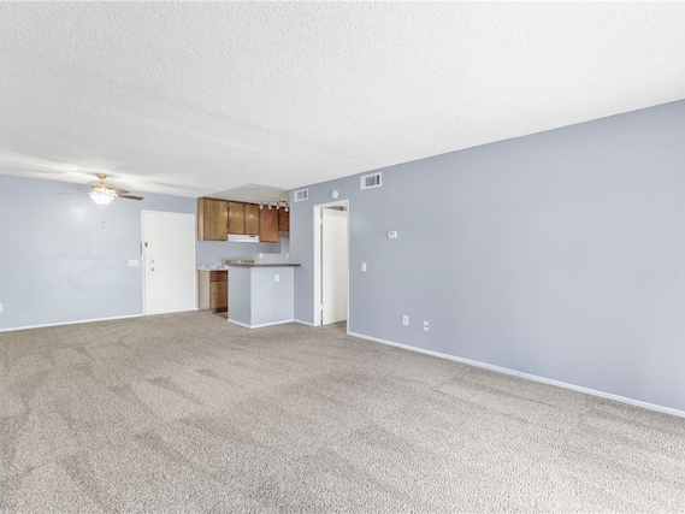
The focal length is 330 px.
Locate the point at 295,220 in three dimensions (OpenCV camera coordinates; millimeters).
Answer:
(-855, -672, 6141)

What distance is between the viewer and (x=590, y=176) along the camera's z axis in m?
2.89

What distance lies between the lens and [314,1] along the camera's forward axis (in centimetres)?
159

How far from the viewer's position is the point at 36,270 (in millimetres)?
5621

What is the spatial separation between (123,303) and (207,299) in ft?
5.10

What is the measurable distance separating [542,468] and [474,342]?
182 centimetres

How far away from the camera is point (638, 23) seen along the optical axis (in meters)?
1.66

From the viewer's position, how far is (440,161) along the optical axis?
4001 mm

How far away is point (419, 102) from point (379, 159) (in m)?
1.61

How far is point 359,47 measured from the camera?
192 cm

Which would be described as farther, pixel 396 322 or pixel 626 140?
pixel 396 322

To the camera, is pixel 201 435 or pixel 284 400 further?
pixel 284 400

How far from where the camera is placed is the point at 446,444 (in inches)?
86.2

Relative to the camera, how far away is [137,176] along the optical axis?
5.24 m

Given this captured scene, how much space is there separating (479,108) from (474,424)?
2.52 metres

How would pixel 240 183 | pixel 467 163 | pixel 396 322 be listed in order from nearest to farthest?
pixel 467 163, pixel 396 322, pixel 240 183

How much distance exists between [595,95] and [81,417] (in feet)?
15.3

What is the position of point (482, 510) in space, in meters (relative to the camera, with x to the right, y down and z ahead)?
(0.70, 1.27, 1.62)

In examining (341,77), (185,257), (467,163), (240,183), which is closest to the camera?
(341,77)

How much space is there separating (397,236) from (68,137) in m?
3.82

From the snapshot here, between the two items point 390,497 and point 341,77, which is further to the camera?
point 341,77

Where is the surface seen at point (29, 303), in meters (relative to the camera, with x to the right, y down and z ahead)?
(-5.07, 0.76, 5.58)

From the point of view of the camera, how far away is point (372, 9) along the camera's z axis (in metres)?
1.62
